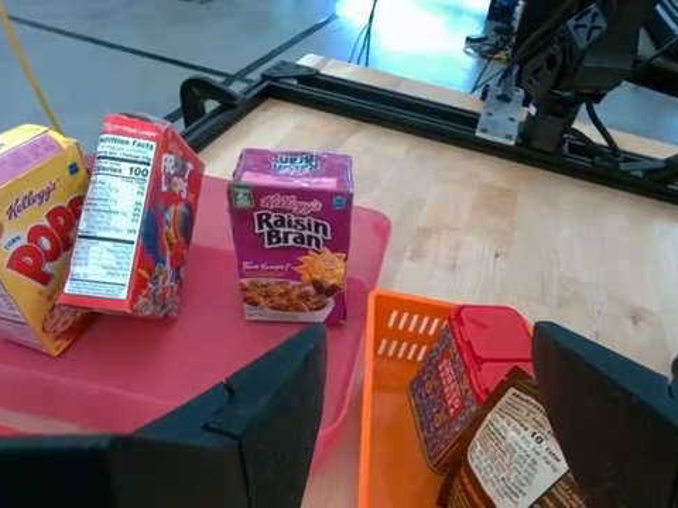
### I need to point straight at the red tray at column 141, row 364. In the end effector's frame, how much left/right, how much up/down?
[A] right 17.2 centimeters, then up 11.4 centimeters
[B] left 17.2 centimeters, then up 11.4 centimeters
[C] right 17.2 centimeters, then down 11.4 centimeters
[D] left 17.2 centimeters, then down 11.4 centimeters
[D]

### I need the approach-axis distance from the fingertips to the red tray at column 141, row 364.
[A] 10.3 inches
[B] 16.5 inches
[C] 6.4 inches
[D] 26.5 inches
[C]

